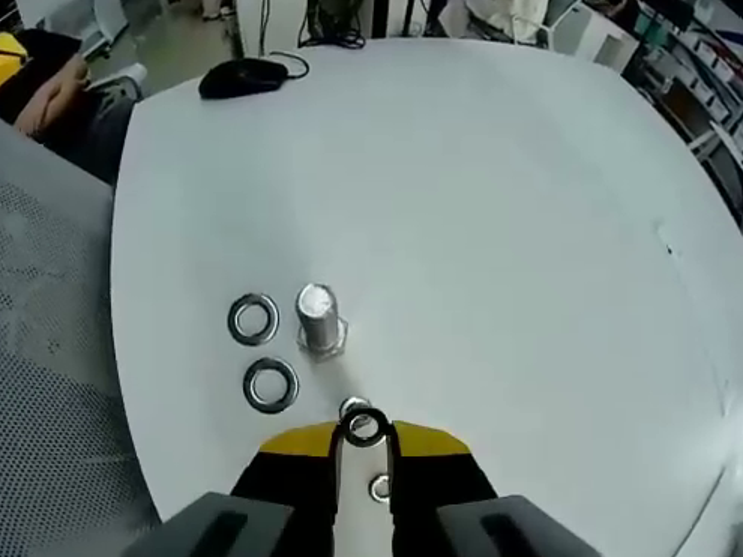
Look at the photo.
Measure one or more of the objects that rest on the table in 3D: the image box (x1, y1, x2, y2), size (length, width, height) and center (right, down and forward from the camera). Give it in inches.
1. silver metal bolt: [296, 284, 348, 360]; [1.1, 0.8, 2.7]; [-1.1, 1.1, 6.7] in

